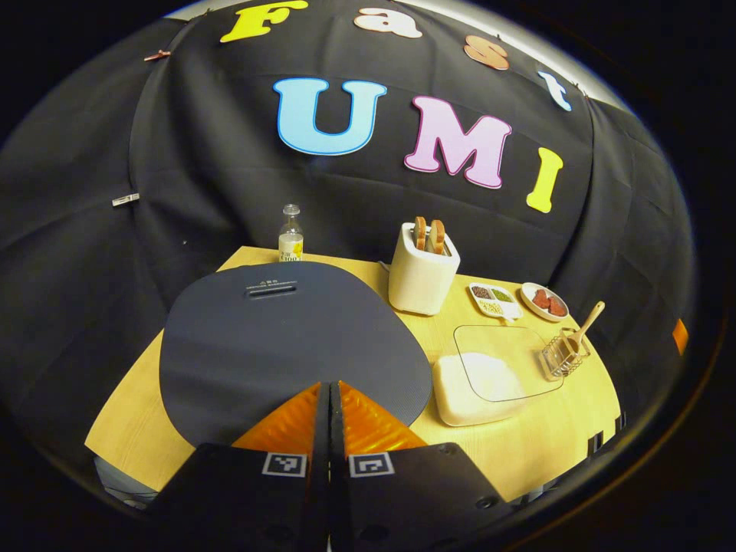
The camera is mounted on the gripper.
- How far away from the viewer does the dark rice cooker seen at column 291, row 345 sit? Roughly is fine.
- 0.19 m
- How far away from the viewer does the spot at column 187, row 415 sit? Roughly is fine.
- 0.11 m
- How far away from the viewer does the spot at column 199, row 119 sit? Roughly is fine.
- 0.47 m
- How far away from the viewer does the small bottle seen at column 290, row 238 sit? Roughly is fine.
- 0.58 m
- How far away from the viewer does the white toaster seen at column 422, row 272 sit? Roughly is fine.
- 0.49 m
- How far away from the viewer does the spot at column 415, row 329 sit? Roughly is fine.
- 0.51 m
